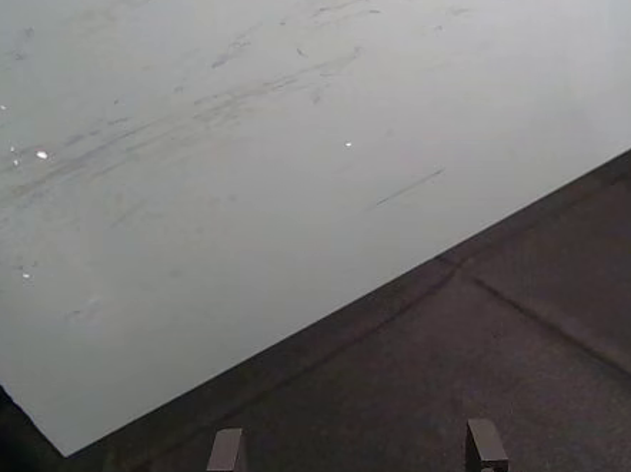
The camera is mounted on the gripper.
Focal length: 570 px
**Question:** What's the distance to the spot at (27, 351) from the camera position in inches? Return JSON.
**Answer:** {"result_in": 26.3}

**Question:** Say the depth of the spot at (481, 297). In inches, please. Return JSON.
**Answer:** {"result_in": 19.4}

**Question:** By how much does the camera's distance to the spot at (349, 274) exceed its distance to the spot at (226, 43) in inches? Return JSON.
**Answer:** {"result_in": 4.1}

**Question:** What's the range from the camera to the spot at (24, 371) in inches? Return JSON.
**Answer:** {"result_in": 26.5}

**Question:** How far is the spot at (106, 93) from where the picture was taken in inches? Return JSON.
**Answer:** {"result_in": 24.1}

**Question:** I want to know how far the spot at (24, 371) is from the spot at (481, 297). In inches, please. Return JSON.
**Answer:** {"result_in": 20.8}

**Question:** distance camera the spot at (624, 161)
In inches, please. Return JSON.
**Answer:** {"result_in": 23.1}

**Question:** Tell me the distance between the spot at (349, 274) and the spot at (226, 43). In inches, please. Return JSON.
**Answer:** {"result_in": 12.3}

